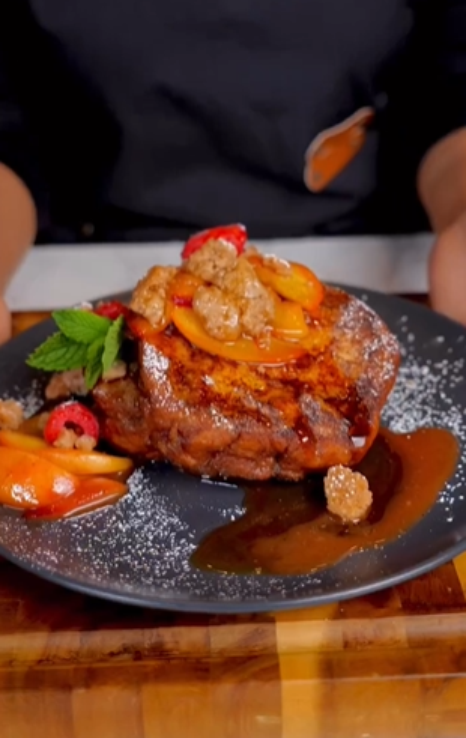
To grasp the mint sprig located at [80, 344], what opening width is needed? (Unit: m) 0.043
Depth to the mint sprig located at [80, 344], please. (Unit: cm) 67.0
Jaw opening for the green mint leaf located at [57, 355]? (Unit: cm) 1.6
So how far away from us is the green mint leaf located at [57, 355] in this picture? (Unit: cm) 66.9
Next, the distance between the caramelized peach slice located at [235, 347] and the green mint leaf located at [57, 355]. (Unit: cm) 8.1
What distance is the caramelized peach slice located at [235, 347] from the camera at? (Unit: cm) 64.5
